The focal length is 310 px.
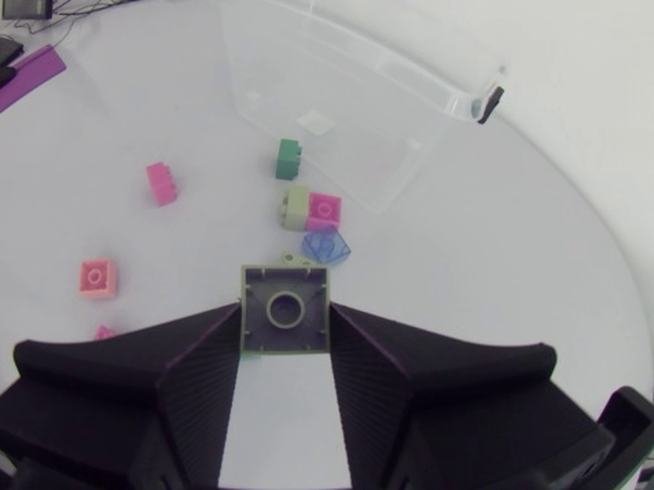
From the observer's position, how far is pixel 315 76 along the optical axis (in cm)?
23.5

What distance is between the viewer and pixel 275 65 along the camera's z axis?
0.832 feet

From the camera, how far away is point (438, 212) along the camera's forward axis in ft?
1.163

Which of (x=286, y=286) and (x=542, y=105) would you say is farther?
(x=542, y=105)

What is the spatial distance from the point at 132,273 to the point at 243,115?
23.6 centimetres

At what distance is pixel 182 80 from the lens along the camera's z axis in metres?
0.387

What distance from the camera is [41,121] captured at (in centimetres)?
30.3

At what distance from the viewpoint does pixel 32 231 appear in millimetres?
233

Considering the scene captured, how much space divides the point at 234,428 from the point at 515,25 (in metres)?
0.699

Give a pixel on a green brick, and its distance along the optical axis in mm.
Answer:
(290, 159), 306 mm

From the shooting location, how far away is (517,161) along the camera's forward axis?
17.96 inches

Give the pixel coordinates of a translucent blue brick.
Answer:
(324, 247)

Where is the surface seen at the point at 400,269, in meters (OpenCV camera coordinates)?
(0.074, 0.025, 0.307)

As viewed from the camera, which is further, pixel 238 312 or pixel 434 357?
pixel 238 312

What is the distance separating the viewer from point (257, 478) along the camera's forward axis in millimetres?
192

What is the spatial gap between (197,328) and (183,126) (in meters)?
0.354

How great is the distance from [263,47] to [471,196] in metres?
0.310

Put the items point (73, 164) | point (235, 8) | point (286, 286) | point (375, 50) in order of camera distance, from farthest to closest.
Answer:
point (73, 164) → point (235, 8) → point (375, 50) → point (286, 286)

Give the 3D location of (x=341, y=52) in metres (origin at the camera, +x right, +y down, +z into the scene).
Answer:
(0.014, -0.136, 0.193)
